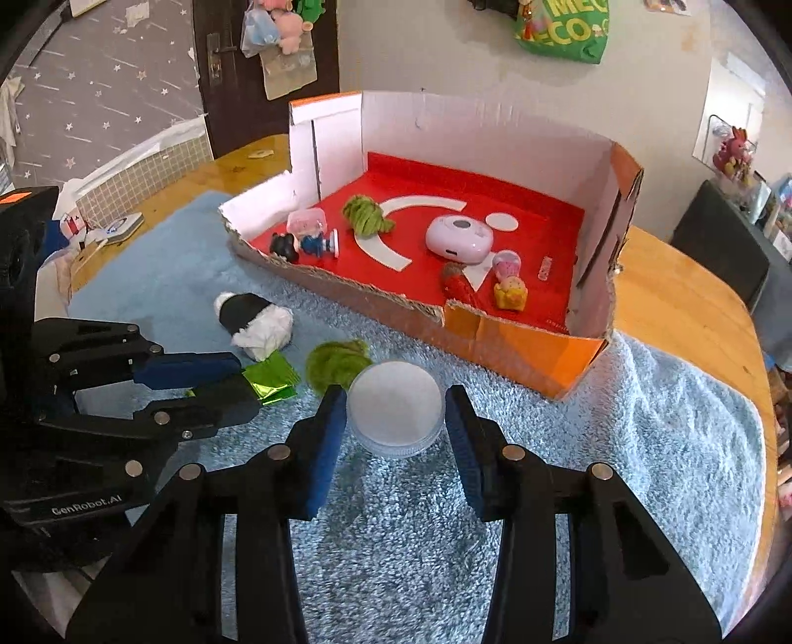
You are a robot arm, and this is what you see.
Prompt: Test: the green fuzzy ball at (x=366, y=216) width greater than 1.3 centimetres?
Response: Yep

